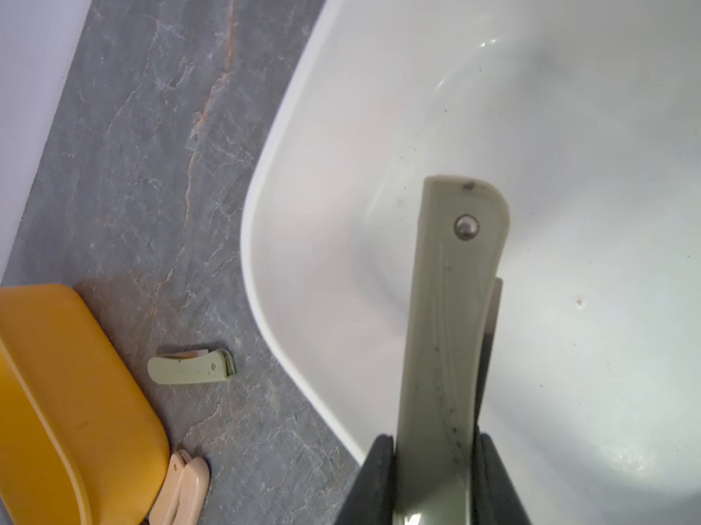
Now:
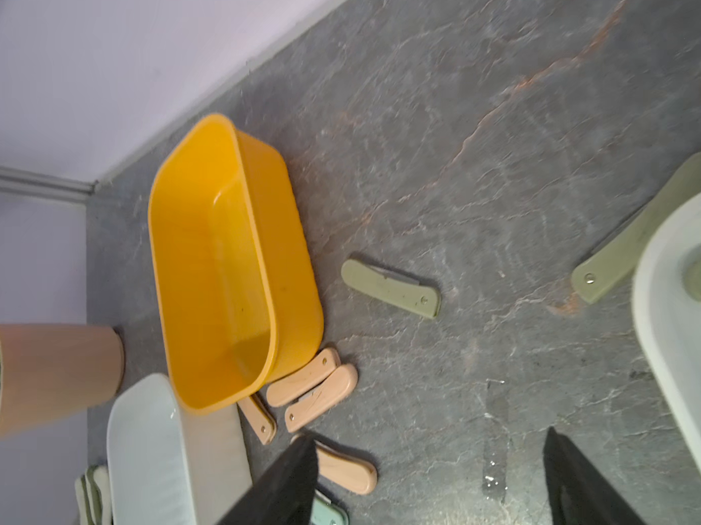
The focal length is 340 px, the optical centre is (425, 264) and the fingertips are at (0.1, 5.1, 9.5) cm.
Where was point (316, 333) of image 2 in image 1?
[155, 445]
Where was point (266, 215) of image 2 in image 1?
[43, 360]
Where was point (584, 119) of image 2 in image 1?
[252, 128]
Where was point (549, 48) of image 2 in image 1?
[204, 76]
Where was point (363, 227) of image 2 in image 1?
[154, 320]
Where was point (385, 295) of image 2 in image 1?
[188, 378]
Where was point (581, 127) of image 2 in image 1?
[254, 137]
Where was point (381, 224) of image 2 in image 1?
[165, 309]
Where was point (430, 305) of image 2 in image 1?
[219, 368]
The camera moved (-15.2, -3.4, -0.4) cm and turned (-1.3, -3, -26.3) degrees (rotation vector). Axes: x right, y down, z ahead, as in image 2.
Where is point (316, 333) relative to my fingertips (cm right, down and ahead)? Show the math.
Same point in image 1: (155, 445)
Lens distortion: small
Corrected for the turn = (155, 445) rotated by (1.3, 3, 26.3) degrees = (137, 301)
Disparity in x = 137 − 316 = -179 px
Pixels from centre = 137 − 425 = -288 px
Depth = (focal length × move right − pixels from centre × move ahead) / disparity = (340 × (-15.2) − (-288) × (-0.4)) / (-179) = (-5168 − 115.2) / (-179) = -5283.2 / (-179) = 29.5 cm
Right of the camera ≈ -9.4 cm
Down from the camera ≈ 5.6 cm
Offset = (right, down, depth) − fingertips = (-9.4, 5.6, 29.5) − (0.1, 5.1, 9.5) = (-9.5, 0.5, 20.0) cm
Between the fingers? no
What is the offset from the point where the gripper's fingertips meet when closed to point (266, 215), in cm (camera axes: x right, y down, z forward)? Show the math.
Same point in image 1: (43, 360)
Lens distortion: small
Corrected for the turn = (43, 360) rotated by (1.3, 3, 26.3) degrees = (80, 182)
Disparity in x = 80 − 266 = -186 px
Pixels from centre = 80 − 425 = -345 px
Depth = (focal length × move right − pixels from centre × move ahead) / disparity = (340 × (-15.2) − (-345) × (-0.4)) / (-186) = (-5168 − 138) / (-186) = -5306 / (-186) = 28.5 cm
Right of the camera ≈ -13.3 cm
Down from the camera ≈ -3.8 cm
Offset = (right, down, depth) − fingertips = (-13.3, -3.8, 28.5) − (0.1, 5.1, 9.5) = (-13.4, -8.9, 19.0) cm
Between the fingers? no
